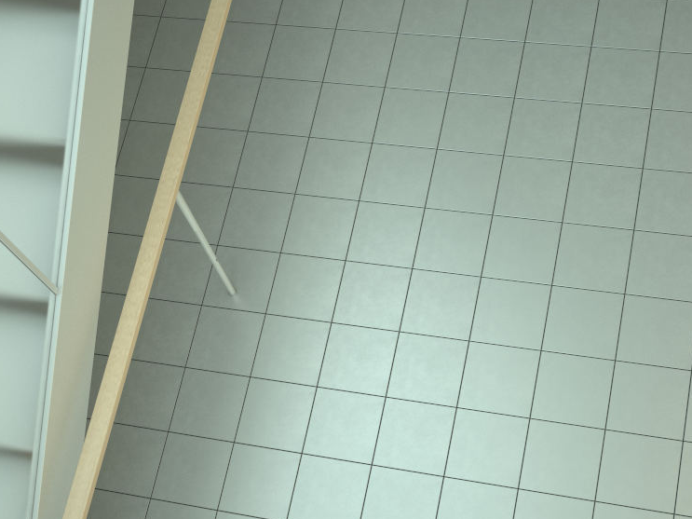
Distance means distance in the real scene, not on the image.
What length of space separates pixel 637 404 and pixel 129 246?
2.54 metres

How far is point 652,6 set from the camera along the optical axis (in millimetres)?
4387

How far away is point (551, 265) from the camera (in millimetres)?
3763

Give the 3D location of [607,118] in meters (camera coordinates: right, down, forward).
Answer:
(1.25, -0.64, 4.11)

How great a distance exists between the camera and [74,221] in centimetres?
275

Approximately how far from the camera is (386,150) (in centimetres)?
420

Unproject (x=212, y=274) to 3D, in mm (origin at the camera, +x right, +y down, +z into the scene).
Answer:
(-645, 78, 3999)

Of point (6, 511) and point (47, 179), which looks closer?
point (6, 511)

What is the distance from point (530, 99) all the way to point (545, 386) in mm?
1486

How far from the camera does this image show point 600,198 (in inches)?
153

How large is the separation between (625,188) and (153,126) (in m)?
2.38

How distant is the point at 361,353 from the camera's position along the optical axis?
367cm

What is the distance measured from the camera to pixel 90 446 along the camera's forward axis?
8.87 ft

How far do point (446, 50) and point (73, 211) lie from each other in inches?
92.7

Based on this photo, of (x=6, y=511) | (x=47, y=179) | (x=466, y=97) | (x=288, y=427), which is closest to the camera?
(x=6, y=511)

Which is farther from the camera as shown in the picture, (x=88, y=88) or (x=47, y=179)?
(x=88, y=88)

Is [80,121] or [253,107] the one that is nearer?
[80,121]

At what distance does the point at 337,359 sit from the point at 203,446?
74 cm

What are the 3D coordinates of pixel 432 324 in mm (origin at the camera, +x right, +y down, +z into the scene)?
(396, 291, 3697)

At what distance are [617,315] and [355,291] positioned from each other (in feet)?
3.93

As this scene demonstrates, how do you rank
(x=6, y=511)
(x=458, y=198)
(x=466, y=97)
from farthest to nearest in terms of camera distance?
1. (x=466, y=97)
2. (x=458, y=198)
3. (x=6, y=511)

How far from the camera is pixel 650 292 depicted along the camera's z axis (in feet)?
11.9

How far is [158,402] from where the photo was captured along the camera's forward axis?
12.1ft
